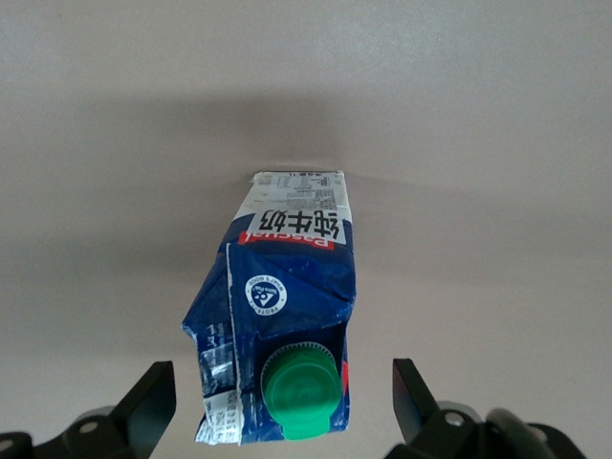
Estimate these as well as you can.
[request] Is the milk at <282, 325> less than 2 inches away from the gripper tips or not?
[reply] Yes
